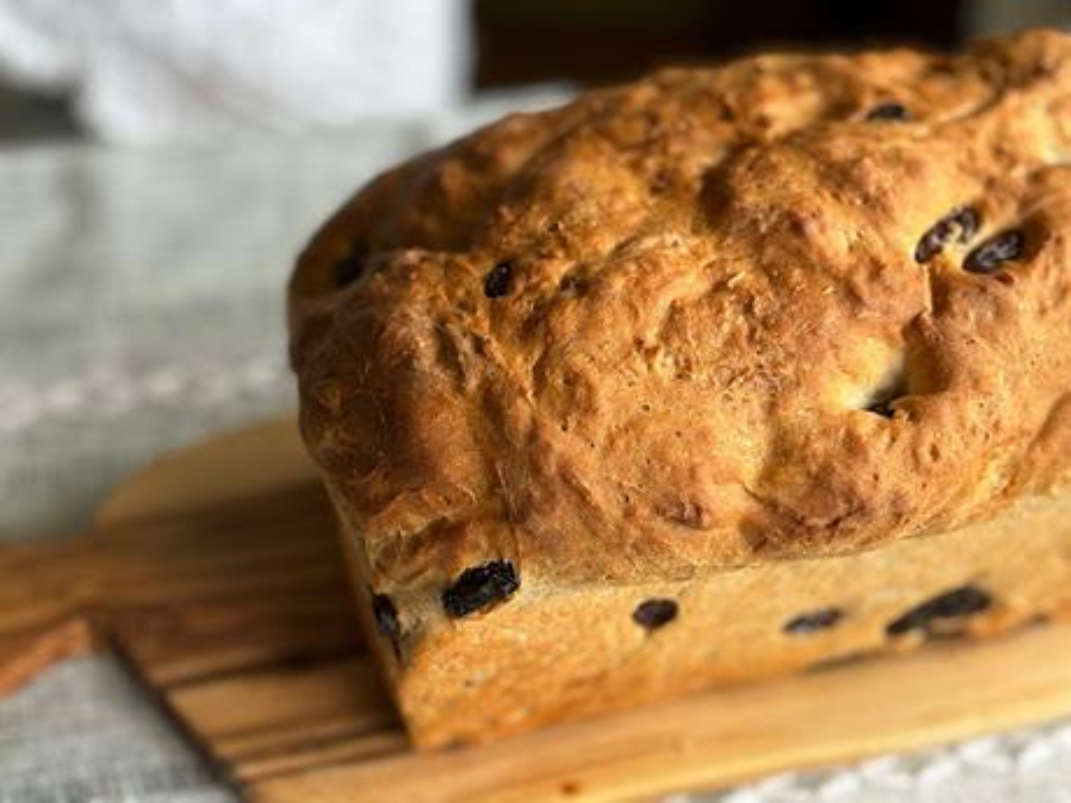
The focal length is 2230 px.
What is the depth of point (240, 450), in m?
0.470
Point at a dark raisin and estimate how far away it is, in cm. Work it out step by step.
Location: (941, 610)
Edges: (885, 629), (988, 594)
Apparent span = sqrt((988 - 885)^2 + (629 - 594)^2) = 109 px
True span: about 2.0 cm
Depth = focal length * true span / apparent span = 2230 * 2.0 / 109 = 40.9 cm
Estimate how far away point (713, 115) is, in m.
0.404
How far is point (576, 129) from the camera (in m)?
0.406
